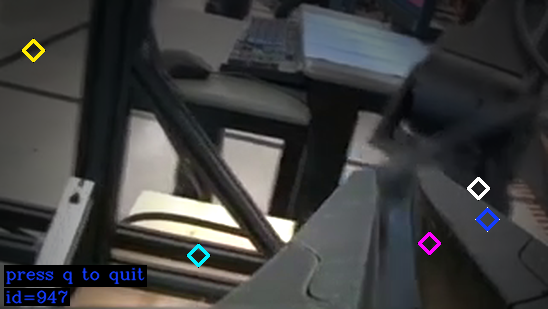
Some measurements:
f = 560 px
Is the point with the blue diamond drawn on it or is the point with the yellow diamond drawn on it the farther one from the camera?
The point with the yellow diamond drawn on it
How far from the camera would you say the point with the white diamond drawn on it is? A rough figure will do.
About 12 inches
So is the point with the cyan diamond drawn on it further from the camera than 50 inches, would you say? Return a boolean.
False
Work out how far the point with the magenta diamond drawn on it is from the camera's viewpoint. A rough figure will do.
About 4 inches
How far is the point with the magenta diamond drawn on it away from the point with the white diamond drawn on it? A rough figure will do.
About 9 inches
